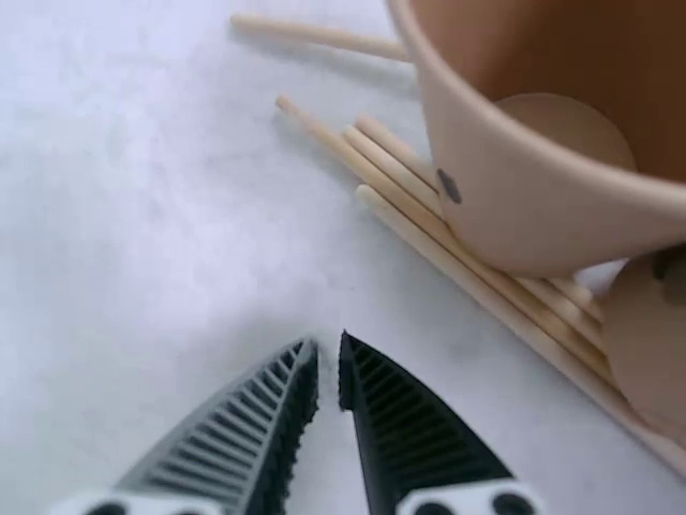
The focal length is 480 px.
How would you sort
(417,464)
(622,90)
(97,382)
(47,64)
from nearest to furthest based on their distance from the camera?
(417,464) → (622,90) → (97,382) → (47,64)

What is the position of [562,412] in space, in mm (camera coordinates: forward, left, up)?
(131, -59, -42)

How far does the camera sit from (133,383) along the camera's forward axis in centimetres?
14.5

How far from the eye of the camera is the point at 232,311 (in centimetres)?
14.6

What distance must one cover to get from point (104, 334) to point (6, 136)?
80 mm

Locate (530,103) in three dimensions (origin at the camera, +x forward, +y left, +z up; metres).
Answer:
(0.145, -0.055, 0.046)

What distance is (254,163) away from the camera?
15.4 cm

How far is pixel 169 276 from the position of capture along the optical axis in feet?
0.49

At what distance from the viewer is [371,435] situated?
95 mm

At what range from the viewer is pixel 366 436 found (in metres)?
0.10

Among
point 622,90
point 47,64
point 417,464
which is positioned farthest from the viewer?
point 47,64

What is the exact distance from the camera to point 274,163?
153mm

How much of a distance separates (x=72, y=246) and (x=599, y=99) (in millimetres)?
164

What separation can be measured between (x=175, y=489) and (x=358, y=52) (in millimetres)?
134

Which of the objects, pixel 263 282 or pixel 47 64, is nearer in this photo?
pixel 263 282

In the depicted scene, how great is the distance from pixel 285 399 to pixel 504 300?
68 mm

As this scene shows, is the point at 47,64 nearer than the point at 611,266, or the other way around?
the point at 611,266

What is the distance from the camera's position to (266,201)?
15.1 cm

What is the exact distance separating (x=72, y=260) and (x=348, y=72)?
0.350 feet

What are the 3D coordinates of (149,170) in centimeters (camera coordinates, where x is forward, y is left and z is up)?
(15.7, 6.3, 2.9)

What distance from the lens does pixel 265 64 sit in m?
0.16

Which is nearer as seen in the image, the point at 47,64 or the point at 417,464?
the point at 417,464

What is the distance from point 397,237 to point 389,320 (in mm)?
25
